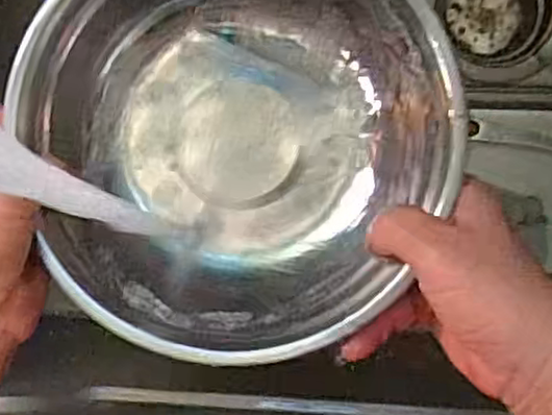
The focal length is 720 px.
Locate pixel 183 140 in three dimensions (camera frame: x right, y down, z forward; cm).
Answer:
(-4.9, -3.6, 37.9)

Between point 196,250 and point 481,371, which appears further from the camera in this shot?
point 196,250

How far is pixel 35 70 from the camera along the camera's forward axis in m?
0.329

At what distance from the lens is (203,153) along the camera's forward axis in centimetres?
38.0

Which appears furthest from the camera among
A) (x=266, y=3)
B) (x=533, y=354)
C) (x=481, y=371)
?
(x=266, y=3)

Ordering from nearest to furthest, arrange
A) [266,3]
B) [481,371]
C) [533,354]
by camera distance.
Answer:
[533,354] → [481,371] → [266,3]

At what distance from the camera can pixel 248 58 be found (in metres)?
0.373

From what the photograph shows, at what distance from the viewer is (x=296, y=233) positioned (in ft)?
1.228

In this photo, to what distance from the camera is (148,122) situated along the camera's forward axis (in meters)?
0.374

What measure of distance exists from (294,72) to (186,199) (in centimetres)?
8.6

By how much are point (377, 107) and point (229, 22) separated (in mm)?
87

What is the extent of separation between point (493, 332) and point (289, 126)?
0.148 metres

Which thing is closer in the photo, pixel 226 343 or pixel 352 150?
pixel 226 343

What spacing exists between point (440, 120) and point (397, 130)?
0.030 metres

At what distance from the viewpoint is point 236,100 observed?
0.378 meters

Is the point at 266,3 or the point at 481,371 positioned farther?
the point at 266,3

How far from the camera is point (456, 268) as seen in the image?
11.42 inches

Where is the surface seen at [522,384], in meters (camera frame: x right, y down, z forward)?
(0.095, 0.068, 0.292)

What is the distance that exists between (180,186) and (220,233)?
33 millimetres

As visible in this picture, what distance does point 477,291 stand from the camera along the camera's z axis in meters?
0.287

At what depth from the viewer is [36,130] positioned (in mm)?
337

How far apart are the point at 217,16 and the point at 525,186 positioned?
283 mm

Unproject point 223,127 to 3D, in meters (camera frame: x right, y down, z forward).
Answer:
(-0.028, -0.042, 0.380)
